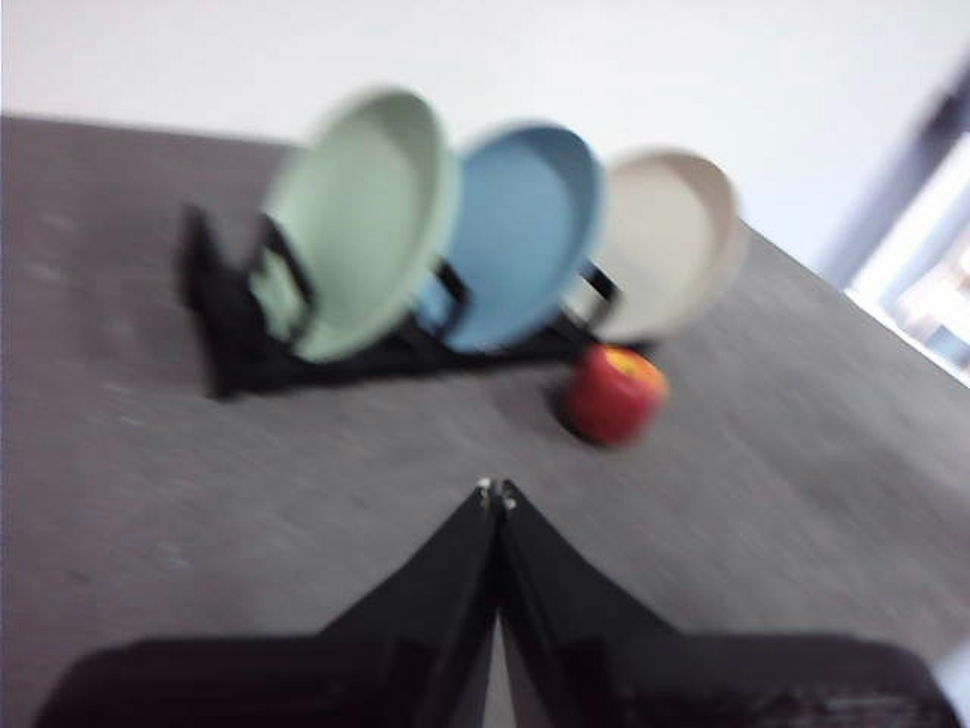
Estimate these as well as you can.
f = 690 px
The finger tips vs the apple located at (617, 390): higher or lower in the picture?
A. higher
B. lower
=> B
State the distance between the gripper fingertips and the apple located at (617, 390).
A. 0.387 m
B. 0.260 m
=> A
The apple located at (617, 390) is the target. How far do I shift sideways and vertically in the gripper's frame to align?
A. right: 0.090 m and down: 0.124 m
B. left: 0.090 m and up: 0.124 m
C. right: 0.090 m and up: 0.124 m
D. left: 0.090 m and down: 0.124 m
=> A
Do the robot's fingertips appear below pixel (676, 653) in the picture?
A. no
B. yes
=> A
